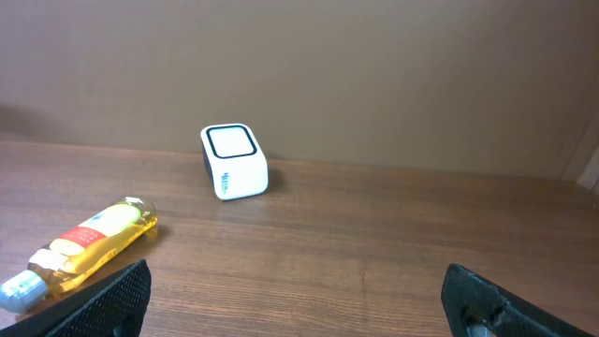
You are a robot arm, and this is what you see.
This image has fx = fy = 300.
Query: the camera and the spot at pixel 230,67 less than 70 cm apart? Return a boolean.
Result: true
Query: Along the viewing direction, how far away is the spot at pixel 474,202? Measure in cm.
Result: It's roughly 51.2 cm from the lens.
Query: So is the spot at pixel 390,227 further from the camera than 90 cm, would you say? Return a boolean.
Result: false
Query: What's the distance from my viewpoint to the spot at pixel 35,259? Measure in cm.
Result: The camera is 29.4 cm from the spot at pixel 35,259.
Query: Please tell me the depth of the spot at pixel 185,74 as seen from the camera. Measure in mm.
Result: 574 mm or so.
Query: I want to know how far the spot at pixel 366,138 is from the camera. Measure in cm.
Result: Estimated at 60.1 cm.
